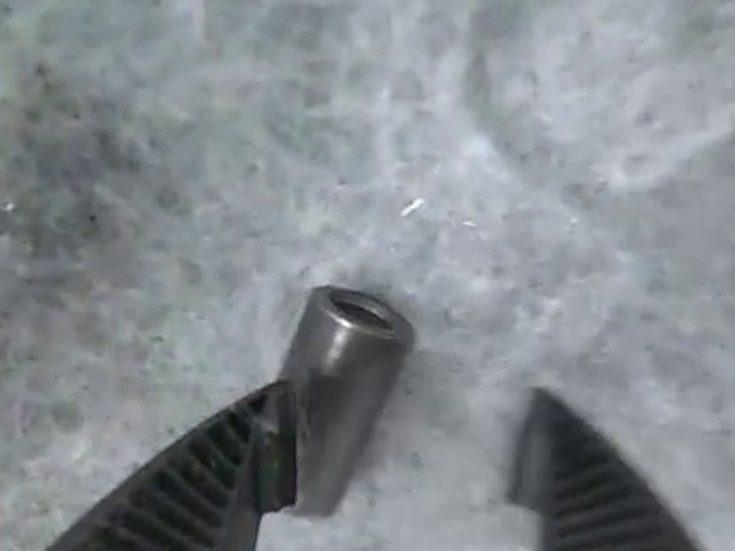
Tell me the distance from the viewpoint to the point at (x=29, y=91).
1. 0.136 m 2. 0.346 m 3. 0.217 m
1

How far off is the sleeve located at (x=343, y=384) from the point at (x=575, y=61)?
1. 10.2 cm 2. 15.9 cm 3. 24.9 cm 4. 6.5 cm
4

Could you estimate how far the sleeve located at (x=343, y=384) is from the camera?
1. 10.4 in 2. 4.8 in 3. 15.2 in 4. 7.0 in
2

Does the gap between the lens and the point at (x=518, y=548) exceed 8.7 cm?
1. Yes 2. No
1

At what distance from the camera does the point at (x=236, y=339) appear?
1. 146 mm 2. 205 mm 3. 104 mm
1

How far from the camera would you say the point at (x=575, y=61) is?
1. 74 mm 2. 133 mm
2

